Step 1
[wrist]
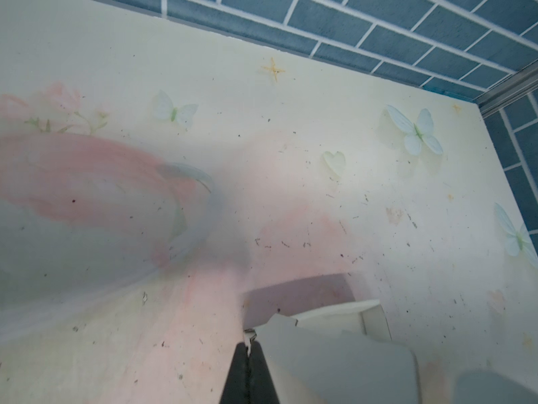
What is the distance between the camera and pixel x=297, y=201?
It's about 26 centimeters away.
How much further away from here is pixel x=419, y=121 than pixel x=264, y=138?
Looks like 15 centimeters.
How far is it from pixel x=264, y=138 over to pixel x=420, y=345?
Close to 28 centimeters.
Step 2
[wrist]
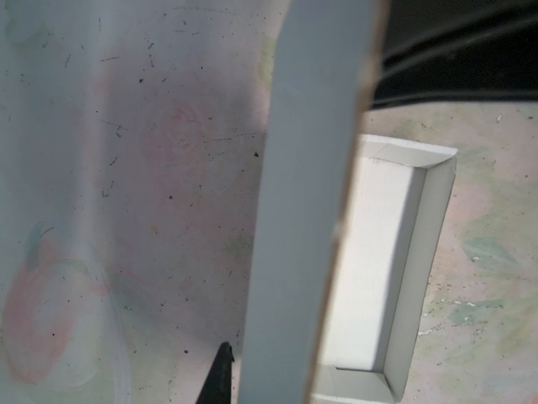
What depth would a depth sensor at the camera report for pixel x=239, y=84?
Around 20 centimeters.
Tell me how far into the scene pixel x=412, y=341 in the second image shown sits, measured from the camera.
I'd estimate 21 centimeters.
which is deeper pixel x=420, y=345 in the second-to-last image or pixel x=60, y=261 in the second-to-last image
Pixel x=420, y=345 in the second-to-last image is farther.
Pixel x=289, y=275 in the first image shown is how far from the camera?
About 23 centimeters from the camera.
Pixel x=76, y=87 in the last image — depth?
Roughly 19 centimeters.
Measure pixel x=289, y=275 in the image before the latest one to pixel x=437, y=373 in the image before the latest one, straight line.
20 centimeters or so.
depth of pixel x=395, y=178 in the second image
Approximately 21 centimeters.
